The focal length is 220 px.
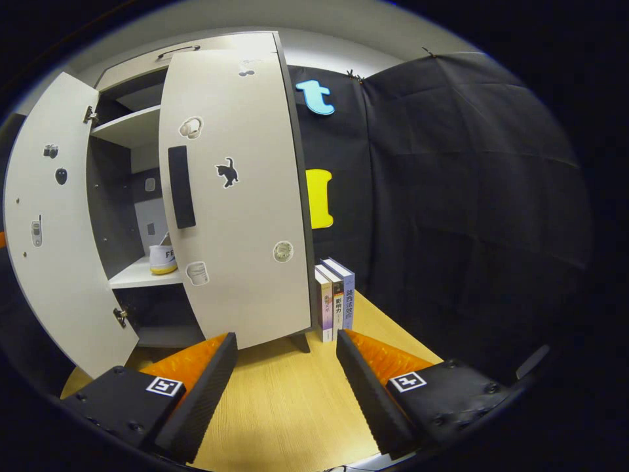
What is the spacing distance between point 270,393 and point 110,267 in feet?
1.78

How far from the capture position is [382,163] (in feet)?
3.24

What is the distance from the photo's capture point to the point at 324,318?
1.858 feet

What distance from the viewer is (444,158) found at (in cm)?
71.9

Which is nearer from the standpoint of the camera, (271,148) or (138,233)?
(271,148)

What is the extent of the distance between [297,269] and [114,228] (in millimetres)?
518

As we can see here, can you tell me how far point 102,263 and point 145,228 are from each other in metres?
0.27

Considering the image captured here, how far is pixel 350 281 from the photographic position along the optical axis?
563 mm

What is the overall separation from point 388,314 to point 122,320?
4.068 ft

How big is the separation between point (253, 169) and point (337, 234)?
27.83 inches

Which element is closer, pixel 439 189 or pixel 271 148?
pixel 271 148

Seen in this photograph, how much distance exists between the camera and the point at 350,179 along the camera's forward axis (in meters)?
0.99

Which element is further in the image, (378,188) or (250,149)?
(378,188)

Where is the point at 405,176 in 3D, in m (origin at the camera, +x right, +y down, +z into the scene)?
(0.448, -0.324, 0.909)

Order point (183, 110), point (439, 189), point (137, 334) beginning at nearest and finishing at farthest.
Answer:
point (183, 110) → point (137, 334) → point (439, 189)

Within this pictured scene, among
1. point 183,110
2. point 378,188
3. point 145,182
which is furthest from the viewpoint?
point 378,188

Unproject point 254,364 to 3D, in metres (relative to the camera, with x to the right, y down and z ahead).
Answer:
(-0.151, 0.406, 0.463)

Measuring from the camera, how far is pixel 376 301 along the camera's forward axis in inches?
45.95

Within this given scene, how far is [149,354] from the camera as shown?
1.204 ft

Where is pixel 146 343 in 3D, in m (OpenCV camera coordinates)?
(-0.422, 0.322, 0.340)

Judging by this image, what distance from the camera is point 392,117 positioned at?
0.86 meters

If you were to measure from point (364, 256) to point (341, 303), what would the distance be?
60.4cm

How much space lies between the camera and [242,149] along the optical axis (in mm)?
336
